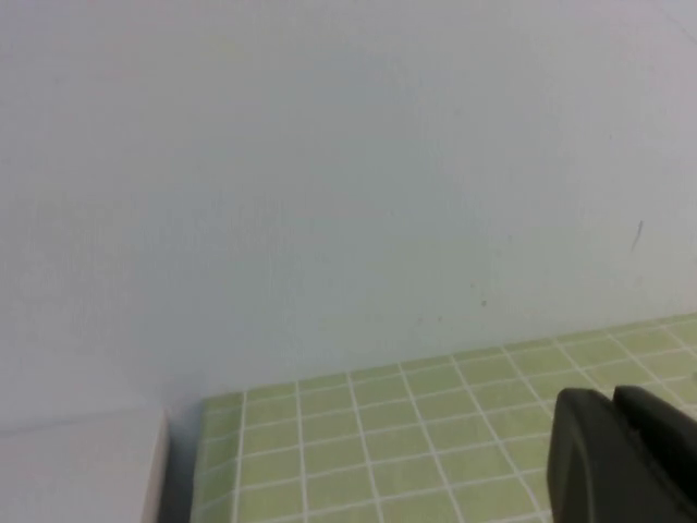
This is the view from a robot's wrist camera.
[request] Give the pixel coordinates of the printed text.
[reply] I don't see the printed text anywhere in the frame.
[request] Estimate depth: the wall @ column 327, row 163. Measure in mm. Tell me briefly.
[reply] The camera is separated from the wall @ column 327, row 163 by 569 mm.
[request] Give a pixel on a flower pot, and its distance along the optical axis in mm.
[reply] I can't tell, because I don't see any flower pot.
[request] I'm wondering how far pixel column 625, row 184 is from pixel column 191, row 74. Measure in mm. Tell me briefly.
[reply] The real-world distance between pixel column 191, row 74 and pixel column 625, row 184 is approximately 391 mm.
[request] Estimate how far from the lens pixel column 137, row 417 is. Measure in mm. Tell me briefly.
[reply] The range from the camera to pixel column 137, row 417 is 633 mm.
